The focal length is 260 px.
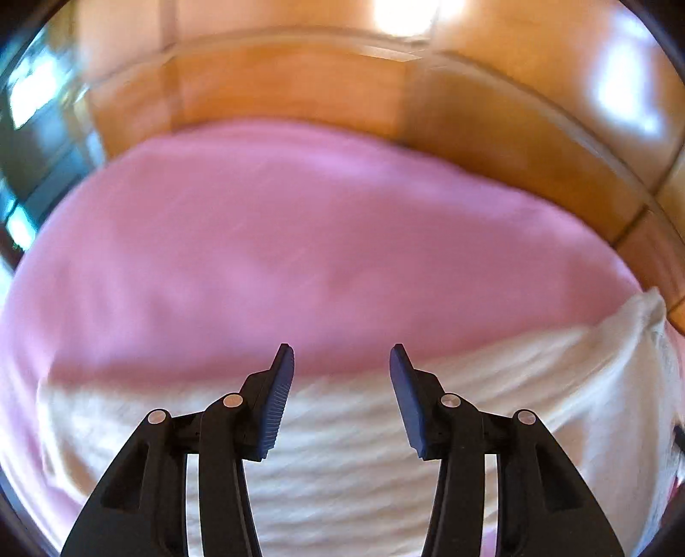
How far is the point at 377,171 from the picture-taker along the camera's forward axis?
255mm

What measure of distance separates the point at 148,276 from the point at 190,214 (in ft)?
0.232

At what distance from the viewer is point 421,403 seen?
2.93 inches

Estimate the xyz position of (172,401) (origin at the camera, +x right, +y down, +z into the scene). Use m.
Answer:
(-0.112, 0.077, 0.135)

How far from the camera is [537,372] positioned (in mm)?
158

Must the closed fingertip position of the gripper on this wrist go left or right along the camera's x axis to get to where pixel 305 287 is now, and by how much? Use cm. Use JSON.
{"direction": "left", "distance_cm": 2.6}

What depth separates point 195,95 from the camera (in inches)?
11.70

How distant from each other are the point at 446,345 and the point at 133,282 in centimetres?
25.3

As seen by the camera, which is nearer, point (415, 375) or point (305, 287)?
point (415, 375)

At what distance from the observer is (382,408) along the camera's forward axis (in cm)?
14.7

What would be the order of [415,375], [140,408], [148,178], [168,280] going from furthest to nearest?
1. [148,178]
2. [168,280]
3. [140,408]
4. [415,375]

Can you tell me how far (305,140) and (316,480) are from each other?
1.082 ft

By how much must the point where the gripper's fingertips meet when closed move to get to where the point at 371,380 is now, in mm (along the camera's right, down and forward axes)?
(18, 24, 25)

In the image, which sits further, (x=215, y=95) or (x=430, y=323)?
(x=215, y=95)

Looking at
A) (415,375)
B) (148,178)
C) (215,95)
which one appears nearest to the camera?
(415,375)

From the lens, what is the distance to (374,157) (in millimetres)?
269

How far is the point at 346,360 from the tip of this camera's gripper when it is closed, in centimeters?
3.2

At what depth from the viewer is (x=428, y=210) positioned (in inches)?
9.08

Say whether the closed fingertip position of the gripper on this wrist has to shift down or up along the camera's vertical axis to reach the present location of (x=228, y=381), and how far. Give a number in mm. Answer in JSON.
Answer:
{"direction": "down", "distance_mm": 26}

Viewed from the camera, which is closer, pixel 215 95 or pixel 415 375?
pixel 415 375

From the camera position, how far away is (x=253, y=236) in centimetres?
20.3

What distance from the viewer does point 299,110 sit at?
305mm

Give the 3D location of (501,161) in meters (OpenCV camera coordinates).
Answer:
(0.216, -0.168, 0.282)

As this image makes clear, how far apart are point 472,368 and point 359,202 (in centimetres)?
16.6

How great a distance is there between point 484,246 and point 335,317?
0.496ft

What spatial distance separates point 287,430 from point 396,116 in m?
0.352

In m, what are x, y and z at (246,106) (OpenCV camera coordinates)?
(-0.144, -0.269, 0.309)
